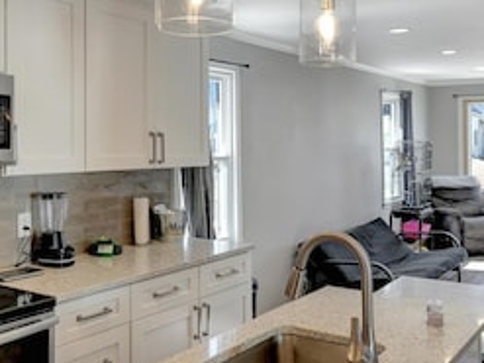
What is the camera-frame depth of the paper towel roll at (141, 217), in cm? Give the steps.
Opposite edges: (140, 196), (142, 245)
Physical size across the line of sight ≈ 28.6 cm
Apparent size = √((142 - 140)² + (245 - 196)²) = 49 px
Focal length ≈ 620 px
Distance = focal length · physical size / apparent size = 620 · 28.6 / 49 = 361.9 cm
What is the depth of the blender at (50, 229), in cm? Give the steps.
Opposite edges: (52, 191), (52, 267)
Physical size across the line of sight ≈ 37.6 cm
Apparent size = 267 - 191 = 76 px
Distance = focal length · physical size / apparent size = 620 · 37.6 / 76 = 306.7 cm
